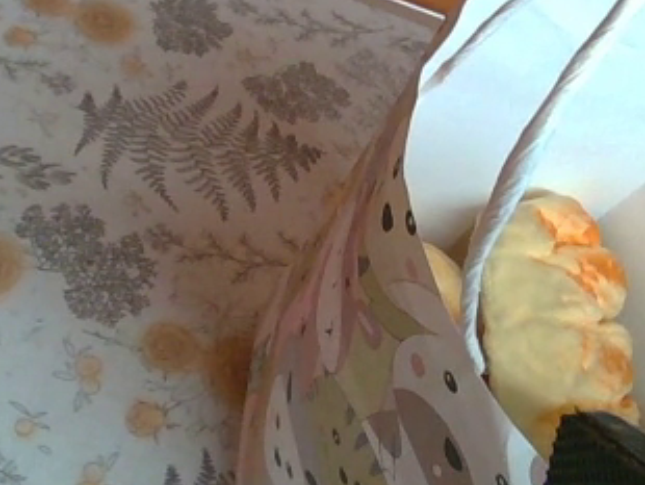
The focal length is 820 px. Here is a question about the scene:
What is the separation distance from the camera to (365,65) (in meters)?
0.58

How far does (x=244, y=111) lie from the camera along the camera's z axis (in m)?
0.52

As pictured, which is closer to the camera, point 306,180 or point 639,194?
point 639,194

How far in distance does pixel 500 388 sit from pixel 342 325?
0.375 ft

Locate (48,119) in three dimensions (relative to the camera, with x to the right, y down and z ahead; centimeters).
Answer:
(-16.3, -7.3, 46.4)

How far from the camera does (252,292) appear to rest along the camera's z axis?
17.91 inches

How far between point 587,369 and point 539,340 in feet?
0.06

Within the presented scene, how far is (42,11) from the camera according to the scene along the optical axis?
503 mm

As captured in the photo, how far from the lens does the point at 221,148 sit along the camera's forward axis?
49.7 centimetres

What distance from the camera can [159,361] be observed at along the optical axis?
41.5 cm

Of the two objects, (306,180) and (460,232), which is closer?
(460,232)

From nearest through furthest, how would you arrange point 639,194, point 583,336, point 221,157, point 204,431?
point 583,336 < point 639,194 < point 204,431 < point 221,157

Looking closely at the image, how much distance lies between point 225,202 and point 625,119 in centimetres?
24.5

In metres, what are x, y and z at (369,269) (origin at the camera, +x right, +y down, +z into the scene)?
(0.011, 0.006, 0.199)

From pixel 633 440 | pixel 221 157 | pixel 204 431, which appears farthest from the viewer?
pixel 221 157

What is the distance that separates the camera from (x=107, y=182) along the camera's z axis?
0.46 meters

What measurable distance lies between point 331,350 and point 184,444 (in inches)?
7.85

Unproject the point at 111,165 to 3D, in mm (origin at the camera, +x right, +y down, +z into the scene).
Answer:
(-124, -45, 464)

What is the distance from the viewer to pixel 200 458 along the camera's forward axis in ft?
1.31

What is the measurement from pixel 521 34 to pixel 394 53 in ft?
1.10

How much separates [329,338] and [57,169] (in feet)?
0.91

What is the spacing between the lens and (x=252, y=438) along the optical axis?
0.32 metres

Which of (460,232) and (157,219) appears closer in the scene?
(460,232)
